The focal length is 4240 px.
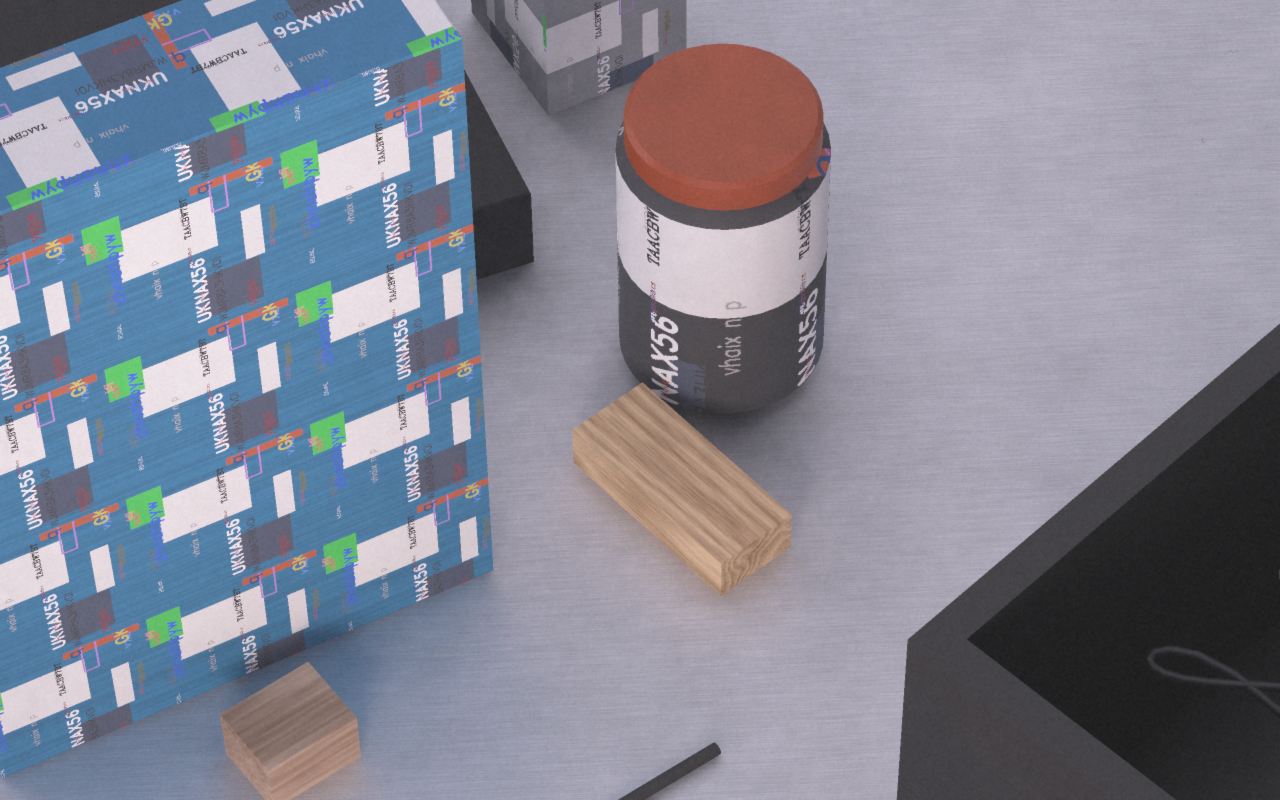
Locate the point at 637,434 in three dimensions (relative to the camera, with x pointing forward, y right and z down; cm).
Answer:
(158.9, -0.1, 1.3)

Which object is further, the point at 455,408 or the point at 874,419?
the point at 874,419

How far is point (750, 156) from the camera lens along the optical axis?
1.53 metres

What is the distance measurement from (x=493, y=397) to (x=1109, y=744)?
285mm

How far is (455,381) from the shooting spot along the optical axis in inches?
58.26

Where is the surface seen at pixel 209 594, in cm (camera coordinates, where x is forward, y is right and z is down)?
(149.8, -15.2, 6.9)

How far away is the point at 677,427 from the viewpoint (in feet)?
5.22

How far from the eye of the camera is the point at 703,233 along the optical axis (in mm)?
1533

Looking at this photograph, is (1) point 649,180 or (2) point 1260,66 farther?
(2) point 1260,66

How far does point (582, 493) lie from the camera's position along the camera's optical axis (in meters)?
1.60

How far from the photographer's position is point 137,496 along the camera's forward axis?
143.9cm

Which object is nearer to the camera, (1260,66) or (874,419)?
(874,419)

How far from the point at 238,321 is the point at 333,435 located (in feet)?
0.27

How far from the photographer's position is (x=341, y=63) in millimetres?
1347

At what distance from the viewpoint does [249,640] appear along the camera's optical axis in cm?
152.9

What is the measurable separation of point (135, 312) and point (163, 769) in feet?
0.71

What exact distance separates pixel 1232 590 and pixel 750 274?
210 millimetres
